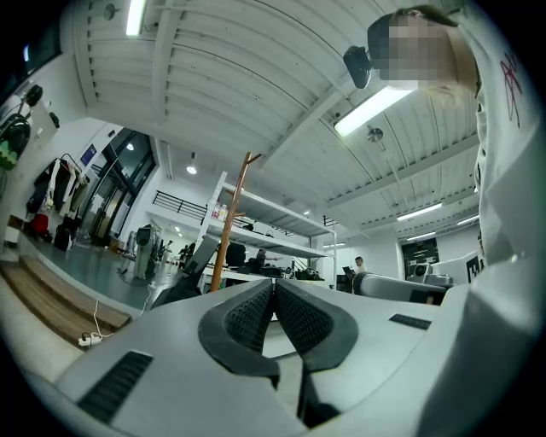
- d_depth(the spot at x=328, y=265, the spot at x=291, y=130): 12.3 ft
- the spot at x=373, y=137 distance from lens: 3.6 ft
- camera distance difference the spot at x=177, y=196 vs the spot at x=378, y=166: 13.5 ft
- nearest to cam (the spot at x=385, y=185|the spot at x=280, y=101): The spot at x=280, y=101
